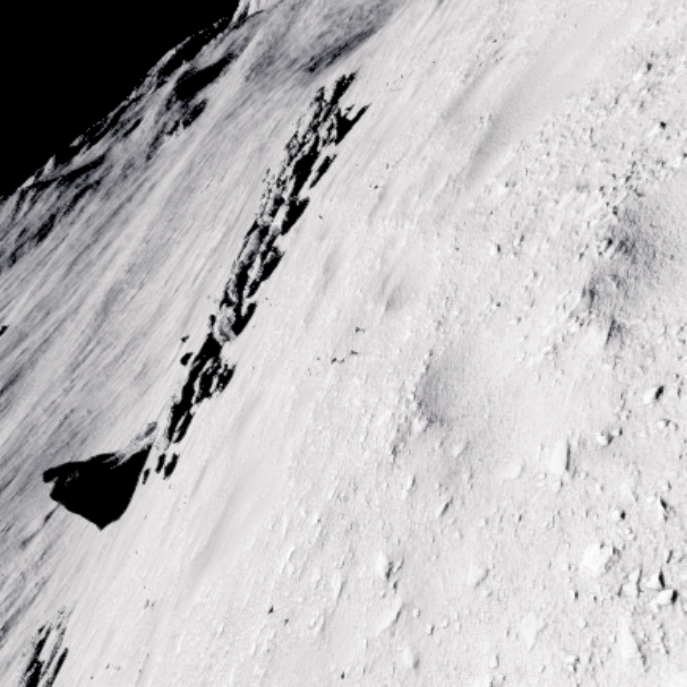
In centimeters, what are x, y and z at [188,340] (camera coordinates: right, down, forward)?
(-636, -10, 2139)

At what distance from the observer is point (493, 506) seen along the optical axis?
186cm

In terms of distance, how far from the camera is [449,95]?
19.4ft

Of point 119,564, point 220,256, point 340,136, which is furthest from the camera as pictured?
point 220,256

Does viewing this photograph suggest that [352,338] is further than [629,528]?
Yes

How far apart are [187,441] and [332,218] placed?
199 inches

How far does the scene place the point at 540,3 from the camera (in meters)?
4.97

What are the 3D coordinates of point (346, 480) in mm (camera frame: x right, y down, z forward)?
(25, 837, 3039)

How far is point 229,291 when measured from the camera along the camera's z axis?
1320 cm

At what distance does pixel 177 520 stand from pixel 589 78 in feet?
22.1

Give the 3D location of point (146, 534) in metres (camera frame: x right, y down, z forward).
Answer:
(-3.43, 3.36, 8.95)

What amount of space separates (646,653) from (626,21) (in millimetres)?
3553

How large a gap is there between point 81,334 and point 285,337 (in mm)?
43690

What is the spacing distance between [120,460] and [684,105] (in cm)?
1662

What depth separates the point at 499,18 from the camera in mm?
6051

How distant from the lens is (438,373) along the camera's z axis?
273cm

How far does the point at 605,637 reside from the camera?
127 cm

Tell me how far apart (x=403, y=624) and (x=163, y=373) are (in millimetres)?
21850

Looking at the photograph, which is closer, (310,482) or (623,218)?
(623,218)

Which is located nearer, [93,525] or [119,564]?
[119,564]

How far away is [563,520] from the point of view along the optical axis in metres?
1.56

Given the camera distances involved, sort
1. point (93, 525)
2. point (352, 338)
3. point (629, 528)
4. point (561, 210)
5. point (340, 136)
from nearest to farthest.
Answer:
1. point (629, 528)
2. point (561, 210)
3. point (352, 338)
4. point (340, 136)
5. point (93, 525)

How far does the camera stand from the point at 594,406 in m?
1.68
